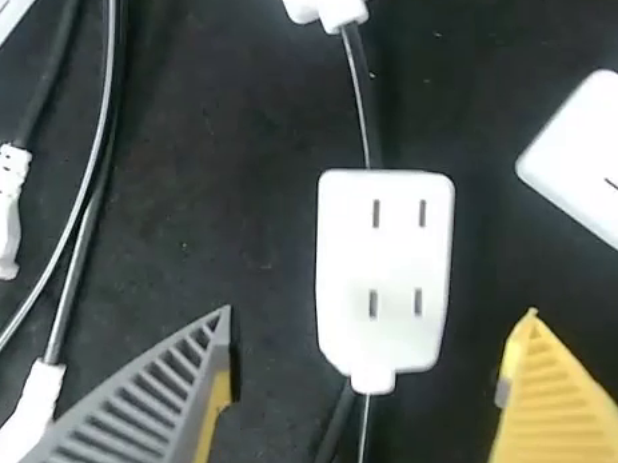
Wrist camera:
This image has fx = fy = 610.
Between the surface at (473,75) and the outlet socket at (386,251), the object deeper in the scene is the surface at (473,75).
